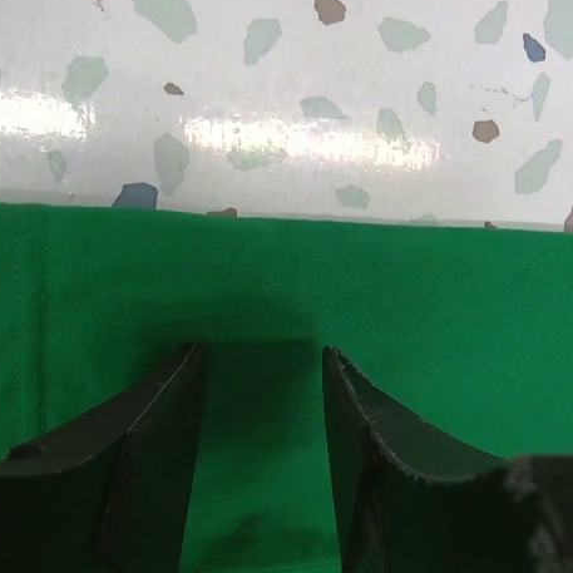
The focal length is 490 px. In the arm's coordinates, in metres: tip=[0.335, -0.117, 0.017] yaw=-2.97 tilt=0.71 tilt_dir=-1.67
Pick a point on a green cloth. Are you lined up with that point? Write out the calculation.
Green cloth: at (528, 341)
Where the gripper would land if it went straight down: (258, 349)
Gap right in the image ≈ 0.105 m
Gap up in the image ≈ -0.006 m
Image right, in the arm's axes = (cos(yaw), sin(yaw)) = (cos(-2.97), sin(-2.97)) = (-0.985, -0.171)
Image up, in the arm's axes = (-sin(yaw), cos(yaw)) = (0.171, -0.985)
Move = gap right · image right + gap up · image up = 0.105 · (-0.985, -0.171) + (-0.006) · (0.171, -0.985) = (-0.104, -0.012) m
Goal = tip + move = (0.335, -0.117) + (-0.104, -0.012) = (0.231, -0.129) m
Distance to move = √((-0.104)² + (-0.012)²) = 0.105 m
Lined up (within 0.02 m)? 0.105 ≥ 0.02, so no
